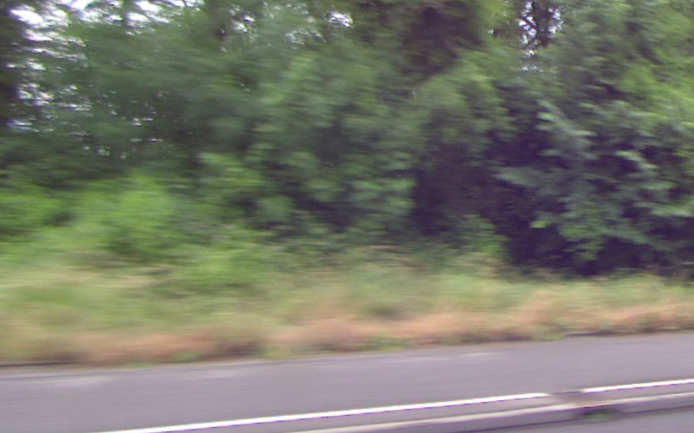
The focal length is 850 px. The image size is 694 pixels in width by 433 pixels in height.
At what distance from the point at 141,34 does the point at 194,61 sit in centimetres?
125

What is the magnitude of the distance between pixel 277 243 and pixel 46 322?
4.92 m

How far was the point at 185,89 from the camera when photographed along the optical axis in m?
14.2

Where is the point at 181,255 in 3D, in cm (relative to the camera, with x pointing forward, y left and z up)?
(1194, 210, -51)

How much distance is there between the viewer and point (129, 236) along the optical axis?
11.5 m

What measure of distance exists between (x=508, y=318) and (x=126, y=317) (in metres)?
4.19

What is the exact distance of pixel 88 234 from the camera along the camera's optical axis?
441 inches

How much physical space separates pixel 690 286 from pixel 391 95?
5.97 m

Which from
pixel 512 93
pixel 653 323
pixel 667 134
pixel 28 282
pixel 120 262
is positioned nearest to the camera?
pixel 28 282

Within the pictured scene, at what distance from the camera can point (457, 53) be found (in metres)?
14.3

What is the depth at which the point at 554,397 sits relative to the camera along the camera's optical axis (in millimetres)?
7038

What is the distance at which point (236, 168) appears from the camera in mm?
13026

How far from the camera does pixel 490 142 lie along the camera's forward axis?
15684 mm

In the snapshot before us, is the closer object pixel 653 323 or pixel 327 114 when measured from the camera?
pixel 653 323

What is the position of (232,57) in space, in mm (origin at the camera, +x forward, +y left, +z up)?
(15092, 1826, 2552)

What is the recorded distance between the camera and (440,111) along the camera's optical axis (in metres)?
14.4

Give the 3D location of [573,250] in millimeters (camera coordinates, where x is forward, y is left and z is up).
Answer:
(16087, -4382, -633)

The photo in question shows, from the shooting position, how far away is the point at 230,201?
1349cm

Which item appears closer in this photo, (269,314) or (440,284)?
(269,314)

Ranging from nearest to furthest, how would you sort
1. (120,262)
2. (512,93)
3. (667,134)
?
(120,262)
(667,134)
(512,93)

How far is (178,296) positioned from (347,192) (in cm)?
353

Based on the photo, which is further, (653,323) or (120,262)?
(120,262)

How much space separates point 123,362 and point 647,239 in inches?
340
